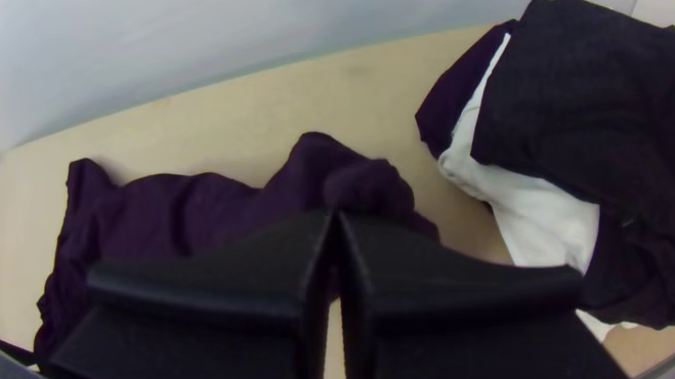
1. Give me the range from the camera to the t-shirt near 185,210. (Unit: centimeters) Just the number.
36.0
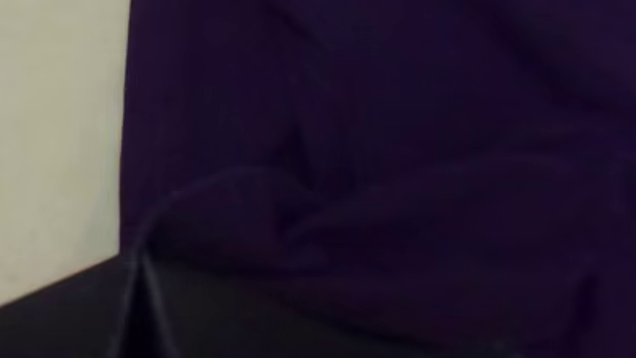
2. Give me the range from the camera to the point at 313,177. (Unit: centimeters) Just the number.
23.1
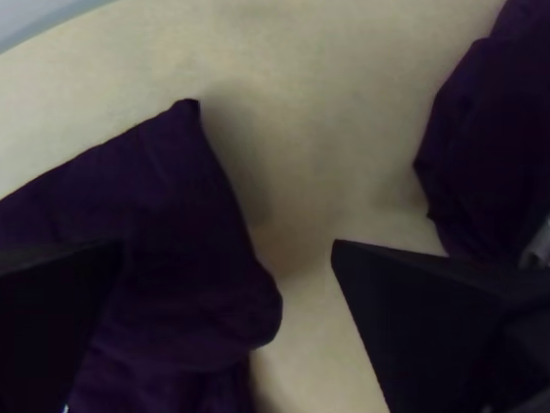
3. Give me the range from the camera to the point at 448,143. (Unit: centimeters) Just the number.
12.0
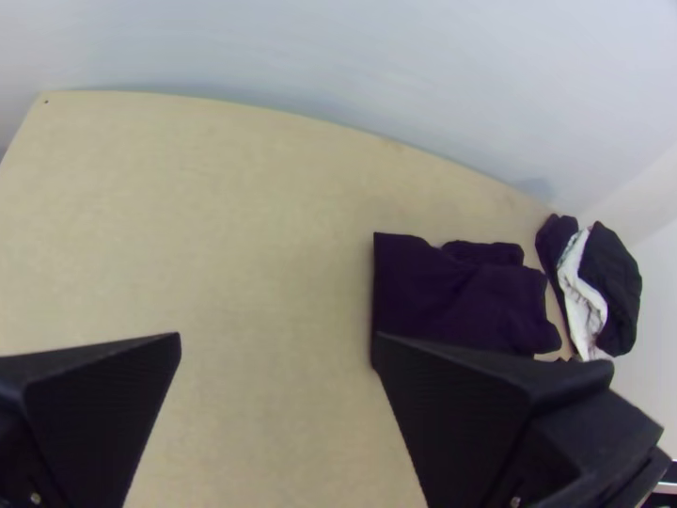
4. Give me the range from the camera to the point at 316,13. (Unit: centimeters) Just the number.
33.9
